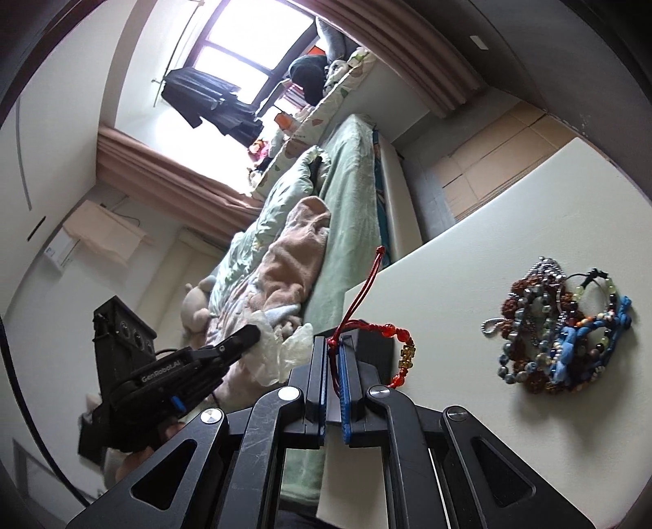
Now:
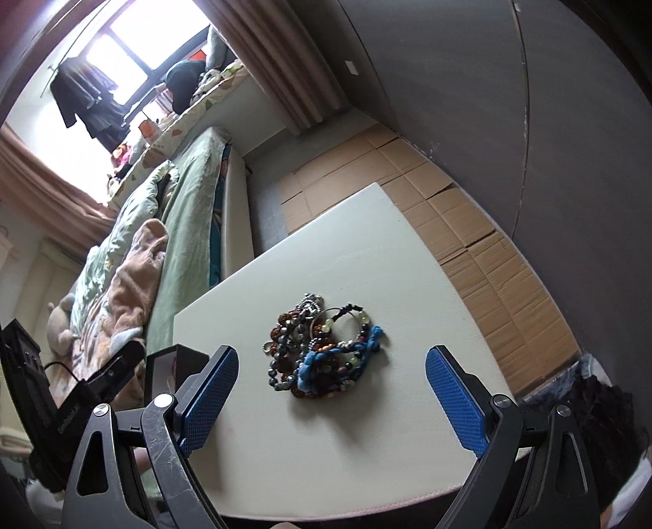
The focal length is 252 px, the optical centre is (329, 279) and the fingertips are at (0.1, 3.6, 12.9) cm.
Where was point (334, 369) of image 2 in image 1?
[587, 351]
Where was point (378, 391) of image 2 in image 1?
[625, 380]
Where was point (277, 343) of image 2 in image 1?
[512, 319]
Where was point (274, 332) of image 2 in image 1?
[508, 305]
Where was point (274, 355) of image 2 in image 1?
[508, 336]
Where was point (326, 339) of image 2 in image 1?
[577, 312]
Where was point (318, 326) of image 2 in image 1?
[566, 296]
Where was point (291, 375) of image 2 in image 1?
[531, 362]
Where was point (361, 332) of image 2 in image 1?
[609, 304]
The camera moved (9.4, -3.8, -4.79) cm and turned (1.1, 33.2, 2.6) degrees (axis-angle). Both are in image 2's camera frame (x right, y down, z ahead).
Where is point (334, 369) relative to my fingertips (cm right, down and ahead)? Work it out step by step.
Same point in image 1: (587, 351)
Lens distortion: too large to triangulate
Estimated depth ~ 22.7 cm
Right of the camera ~ 0.5 cm
Down from the camera ~ 8.4 cm
Offset = (right, down, depth) - fingertips = (0.5, 8.4, 22.7) - (0.1, 3.6, 12.9) = (0.4, 4.8, 9.8) cm
Between the fingers? no
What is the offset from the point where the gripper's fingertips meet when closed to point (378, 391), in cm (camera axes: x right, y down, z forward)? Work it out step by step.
Same point in image 1: (625, 380)
Lens distortion: too large to triangulate
Estimated depth ~ 21.0 cm
Right of the camera ~ 4.5 cm
Down from the camera ~ 10.2 cm
Offset = (right, down, depth) - fingertips = (4.5, 10.2, 21.0) - (0.1, 3.6, 12.9) = (4.4, 6.6, 8.1) cm
Between the fingers? no
